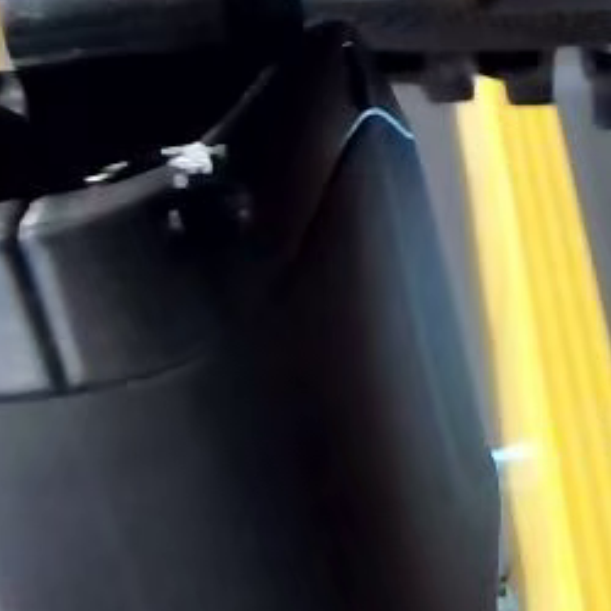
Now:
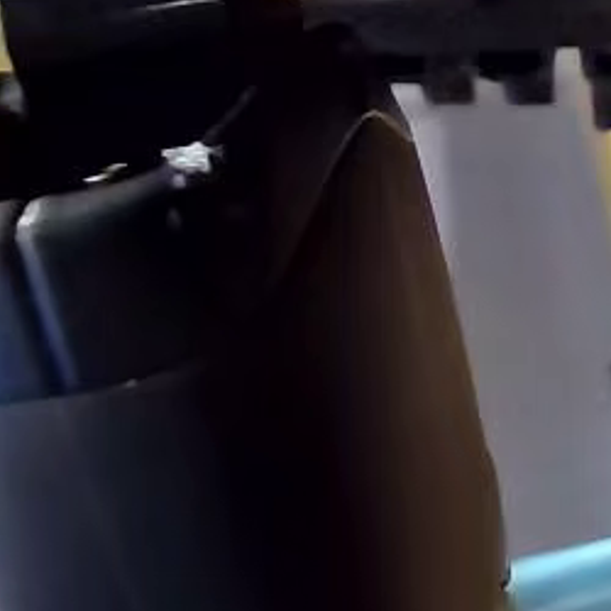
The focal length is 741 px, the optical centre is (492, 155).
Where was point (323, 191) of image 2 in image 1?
on the gripper
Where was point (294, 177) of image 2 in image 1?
on the gripper
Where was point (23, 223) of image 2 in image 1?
on the gripper
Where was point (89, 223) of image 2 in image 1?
on the gripper
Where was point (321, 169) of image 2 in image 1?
on the gripper
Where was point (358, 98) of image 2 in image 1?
on the gripper
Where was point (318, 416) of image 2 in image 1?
on the gripper
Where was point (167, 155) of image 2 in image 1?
on the gripper
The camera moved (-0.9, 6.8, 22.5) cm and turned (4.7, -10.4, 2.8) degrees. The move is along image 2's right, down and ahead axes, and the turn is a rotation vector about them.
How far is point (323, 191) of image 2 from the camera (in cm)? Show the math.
Same point in image 1: it moves with the camera, so can't triangulate
Depth by eye: about 7.5 cm
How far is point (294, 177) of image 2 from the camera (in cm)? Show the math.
Same point in image 1: it moves with the camera, so can't triangulate
Depth by eye: about 7.2 cm
